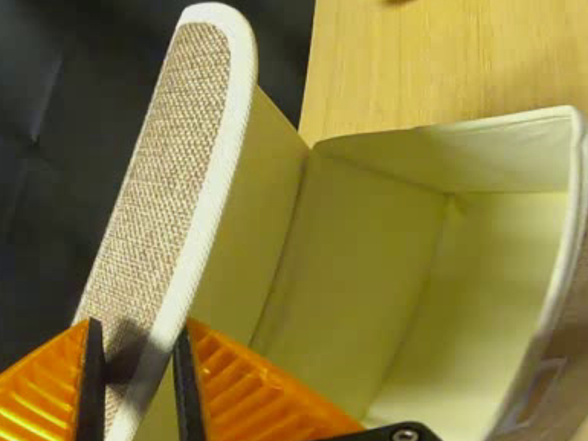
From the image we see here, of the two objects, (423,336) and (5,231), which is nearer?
(423,336)

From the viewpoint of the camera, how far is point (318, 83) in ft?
2.174

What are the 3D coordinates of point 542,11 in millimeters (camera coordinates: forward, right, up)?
(365, 233, 181)

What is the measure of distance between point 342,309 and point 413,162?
124mm

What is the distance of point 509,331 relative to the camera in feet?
1.139

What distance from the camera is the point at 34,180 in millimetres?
848

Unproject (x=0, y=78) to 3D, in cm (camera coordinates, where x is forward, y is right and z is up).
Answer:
(79.9, -55.3, 30.2)

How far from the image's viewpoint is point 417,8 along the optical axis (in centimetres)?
50.8

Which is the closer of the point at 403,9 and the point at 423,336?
the point at 423,336

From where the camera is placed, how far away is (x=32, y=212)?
85.1cm

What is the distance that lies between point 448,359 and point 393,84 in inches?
12.99

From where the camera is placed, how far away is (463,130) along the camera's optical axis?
0.229 metres

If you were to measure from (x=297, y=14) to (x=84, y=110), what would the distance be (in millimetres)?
518

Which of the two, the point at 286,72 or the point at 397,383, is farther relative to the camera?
the point at 286,72

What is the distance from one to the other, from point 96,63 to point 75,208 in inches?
13.26

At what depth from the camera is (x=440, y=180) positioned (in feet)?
1.169

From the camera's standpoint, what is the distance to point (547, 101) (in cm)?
36.0

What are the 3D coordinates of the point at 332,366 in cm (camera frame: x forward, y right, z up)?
(36.5, 3.5, -12.6)

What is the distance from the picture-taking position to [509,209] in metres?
0.370

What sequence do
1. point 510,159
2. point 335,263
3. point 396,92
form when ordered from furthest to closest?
point 396,92 > point 335,263 > point 510,159

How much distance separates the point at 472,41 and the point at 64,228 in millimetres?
782

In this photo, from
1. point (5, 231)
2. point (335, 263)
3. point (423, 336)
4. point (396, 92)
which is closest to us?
point (335, 263)

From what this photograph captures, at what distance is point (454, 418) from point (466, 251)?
0.508 ft
